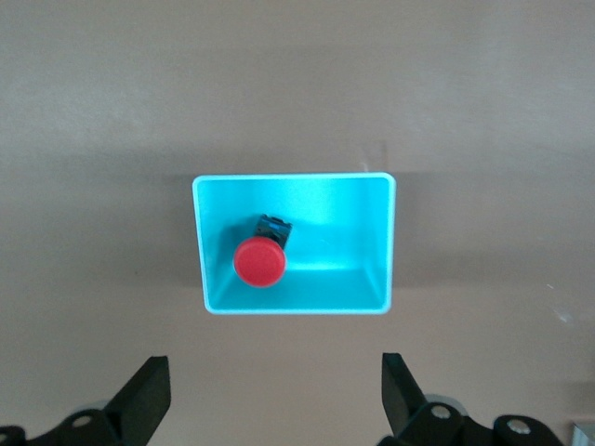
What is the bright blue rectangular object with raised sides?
An open tray or bin

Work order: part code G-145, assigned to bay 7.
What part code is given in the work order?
The part code given is G-145.

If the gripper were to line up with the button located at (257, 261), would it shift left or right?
left

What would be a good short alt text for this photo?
Red push button in a blue container, seen from above

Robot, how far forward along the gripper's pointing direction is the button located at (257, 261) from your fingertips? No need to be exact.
approx. 10 centimetres

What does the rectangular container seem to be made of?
It seems to be made of plastic.

